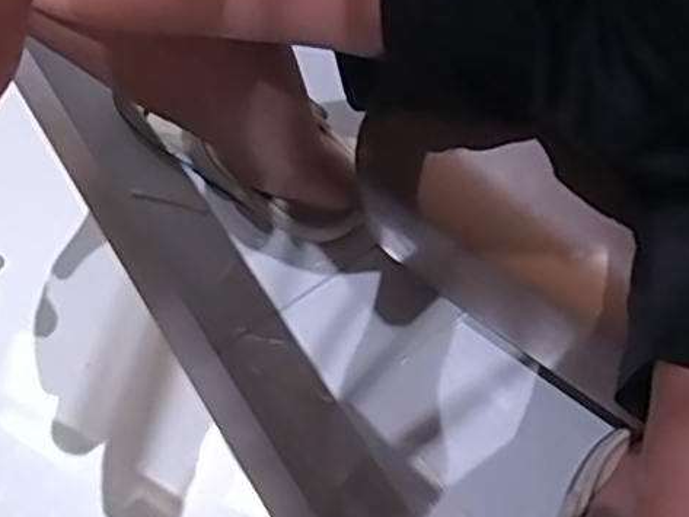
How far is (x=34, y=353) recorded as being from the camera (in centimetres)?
29.5

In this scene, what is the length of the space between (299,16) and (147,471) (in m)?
0.196

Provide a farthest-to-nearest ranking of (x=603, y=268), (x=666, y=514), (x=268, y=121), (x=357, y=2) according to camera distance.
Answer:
1. (x=268, y=121)
2. (x=603, y=268)
3. (x=357, y=2)
4. (x=666, y=514)

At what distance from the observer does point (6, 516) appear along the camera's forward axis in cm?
28.1

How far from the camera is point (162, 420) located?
287 millimetres

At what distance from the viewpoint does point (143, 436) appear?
0.286m

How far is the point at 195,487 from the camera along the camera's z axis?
0.919 feet

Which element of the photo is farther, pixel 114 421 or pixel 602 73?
pixel 602 73

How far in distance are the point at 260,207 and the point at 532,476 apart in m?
0.293

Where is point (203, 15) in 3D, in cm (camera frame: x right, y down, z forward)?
(-6.1, -10.4, 34.1)

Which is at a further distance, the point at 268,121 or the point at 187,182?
the point at 187,182

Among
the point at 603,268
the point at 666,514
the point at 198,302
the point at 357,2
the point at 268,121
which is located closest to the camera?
the point at 666,514

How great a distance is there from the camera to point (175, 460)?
0.928 feet

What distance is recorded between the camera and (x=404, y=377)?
65.0 cm

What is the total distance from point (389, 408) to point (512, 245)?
0.222 metres

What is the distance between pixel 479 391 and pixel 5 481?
425 millimetres

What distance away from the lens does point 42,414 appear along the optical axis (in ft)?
0.952

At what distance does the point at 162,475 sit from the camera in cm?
28.2

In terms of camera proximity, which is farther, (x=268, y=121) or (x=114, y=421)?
(x=268, y=121)

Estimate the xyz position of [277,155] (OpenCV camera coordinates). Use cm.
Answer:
(-4.5, -6.9, 53.6)

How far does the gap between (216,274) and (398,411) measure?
0.451 metres

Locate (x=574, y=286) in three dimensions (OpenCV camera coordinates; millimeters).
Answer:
(127, 14, 459)

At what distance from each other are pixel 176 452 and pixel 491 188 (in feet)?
0.826
